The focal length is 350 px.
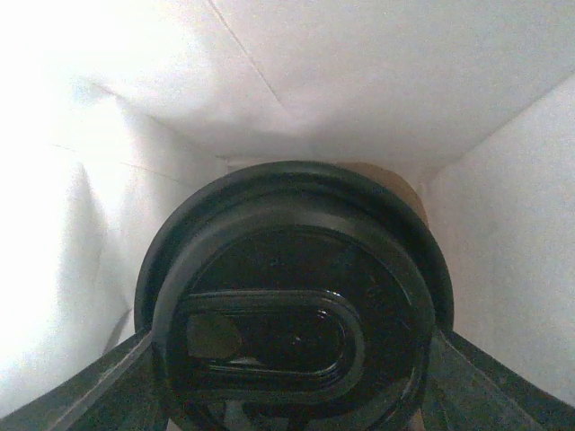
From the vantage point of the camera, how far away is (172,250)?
0.304 feet

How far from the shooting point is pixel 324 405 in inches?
3.39

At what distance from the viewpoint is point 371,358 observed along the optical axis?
85 mm

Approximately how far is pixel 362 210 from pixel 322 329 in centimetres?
3.1

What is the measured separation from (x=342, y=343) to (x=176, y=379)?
41 mm

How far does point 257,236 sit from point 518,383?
5.7cm

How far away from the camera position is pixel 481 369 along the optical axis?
68mm

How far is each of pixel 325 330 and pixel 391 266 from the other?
2.2 cm

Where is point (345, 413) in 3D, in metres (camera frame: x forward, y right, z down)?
(0.087, 0.015, 0.049)

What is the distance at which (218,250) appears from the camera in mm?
78

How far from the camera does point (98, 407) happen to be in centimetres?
6.5

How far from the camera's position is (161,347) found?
0.082m

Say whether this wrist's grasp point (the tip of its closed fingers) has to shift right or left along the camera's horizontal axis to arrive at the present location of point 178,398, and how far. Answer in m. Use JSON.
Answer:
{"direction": "left", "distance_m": 0.028}

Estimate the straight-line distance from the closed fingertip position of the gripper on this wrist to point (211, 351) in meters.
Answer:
0.022

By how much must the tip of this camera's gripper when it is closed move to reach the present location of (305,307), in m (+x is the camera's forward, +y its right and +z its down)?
(-0.014, 0.002, -0.012)

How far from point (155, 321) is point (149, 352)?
0.010 metres

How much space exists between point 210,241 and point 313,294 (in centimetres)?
2.6

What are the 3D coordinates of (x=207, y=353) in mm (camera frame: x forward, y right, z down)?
(87, -19, 34)

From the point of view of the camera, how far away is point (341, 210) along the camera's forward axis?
3.23 inches

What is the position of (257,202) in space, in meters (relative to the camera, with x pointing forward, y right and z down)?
(0.083, -0.006, -0.003)

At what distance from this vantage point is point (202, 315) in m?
0.084
